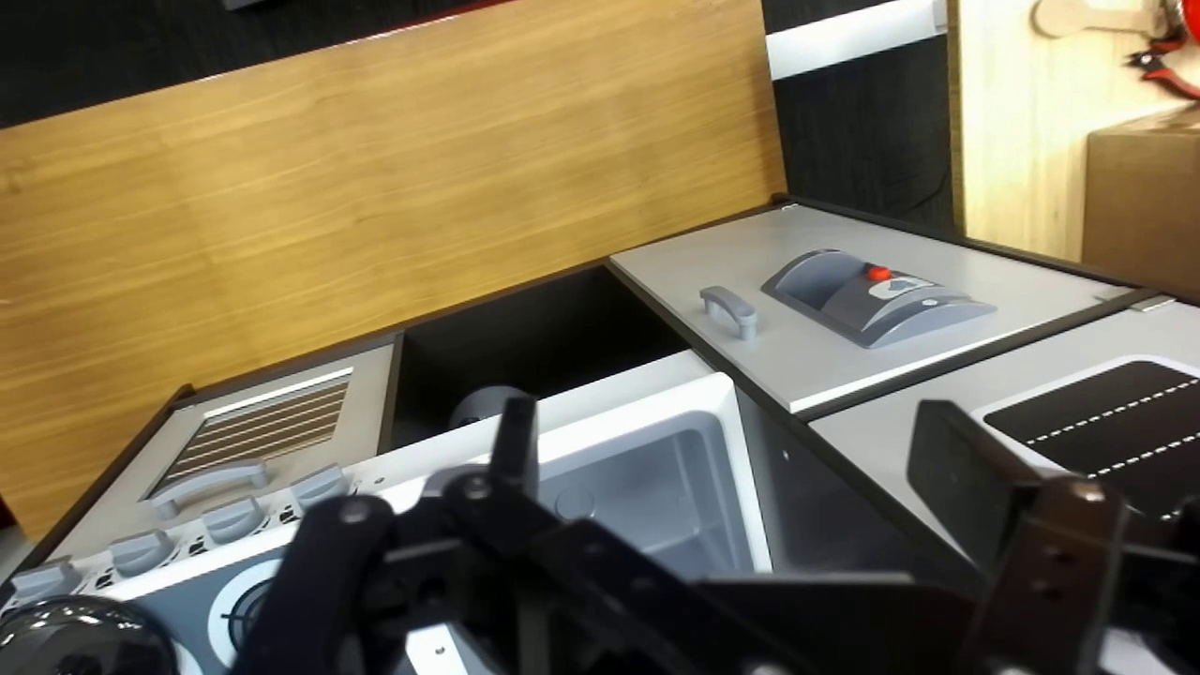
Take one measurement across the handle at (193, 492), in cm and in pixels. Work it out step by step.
True span ~ 9.8 cm
Edges: (153, 506), (266, 468)
Apparent span = sqrt((266 - 153)**2 + (506 - 468)**2) = 119 px
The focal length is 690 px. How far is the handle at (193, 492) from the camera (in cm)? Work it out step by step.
Distance = focal length * true span / apparent span = 690 * 9.8 / 119 = 56.8 cm
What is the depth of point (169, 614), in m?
0.499
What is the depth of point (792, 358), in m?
0.556
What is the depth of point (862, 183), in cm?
170.7
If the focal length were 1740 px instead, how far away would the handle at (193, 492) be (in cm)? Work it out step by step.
Distance = focal length * true span / apparent span = 1740 * 9.8 / 119 = 143.3 cm
